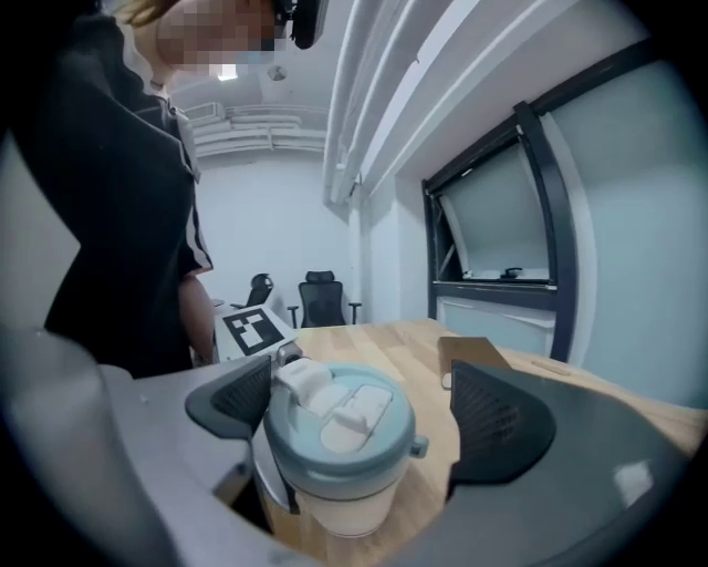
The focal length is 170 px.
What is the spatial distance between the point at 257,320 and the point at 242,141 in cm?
268.1

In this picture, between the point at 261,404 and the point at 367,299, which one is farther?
the point at 367,299

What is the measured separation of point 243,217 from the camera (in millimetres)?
1901

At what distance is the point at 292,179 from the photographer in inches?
80.18

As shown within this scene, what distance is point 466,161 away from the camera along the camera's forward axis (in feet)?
2.613

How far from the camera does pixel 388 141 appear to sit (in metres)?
1.043

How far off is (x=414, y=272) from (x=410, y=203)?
56.3 centimetres

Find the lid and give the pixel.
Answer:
[344,426]

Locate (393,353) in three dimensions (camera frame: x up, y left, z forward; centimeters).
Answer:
(-23.6, -11.8, 50.8)

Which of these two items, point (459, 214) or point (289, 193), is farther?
point (289, 193)

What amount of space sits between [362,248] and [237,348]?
1.769m

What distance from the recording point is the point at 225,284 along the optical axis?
73.10 inches

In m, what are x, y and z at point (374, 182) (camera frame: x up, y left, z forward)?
(1.058, -0.190, 1.635)

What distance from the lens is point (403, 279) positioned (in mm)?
1225

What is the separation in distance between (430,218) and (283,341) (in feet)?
4.520

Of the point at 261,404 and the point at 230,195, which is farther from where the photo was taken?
the point at 230,195

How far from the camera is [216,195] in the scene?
178.8 cm

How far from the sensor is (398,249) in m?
1.219
